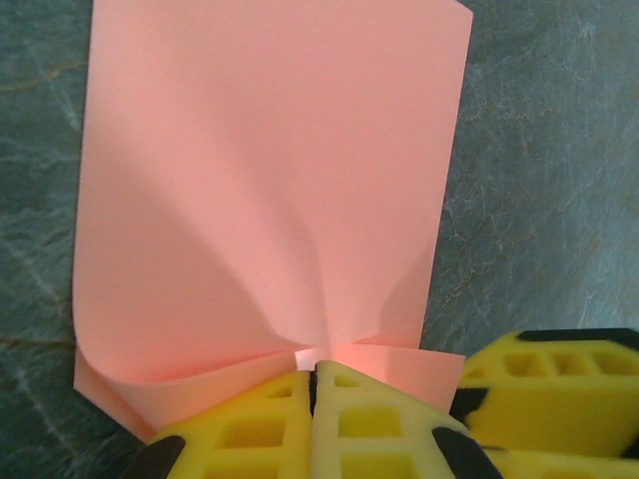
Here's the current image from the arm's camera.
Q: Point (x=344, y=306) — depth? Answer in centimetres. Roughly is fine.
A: 10 centimetres.
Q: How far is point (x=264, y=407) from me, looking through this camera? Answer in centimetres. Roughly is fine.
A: 7 centimetres.
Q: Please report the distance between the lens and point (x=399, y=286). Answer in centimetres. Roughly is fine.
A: 12 centimetres.
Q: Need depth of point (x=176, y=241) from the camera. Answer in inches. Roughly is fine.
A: 3 inches.
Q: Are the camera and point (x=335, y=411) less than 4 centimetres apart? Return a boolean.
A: False
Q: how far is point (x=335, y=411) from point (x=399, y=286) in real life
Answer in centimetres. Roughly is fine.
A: 6 centimetres.
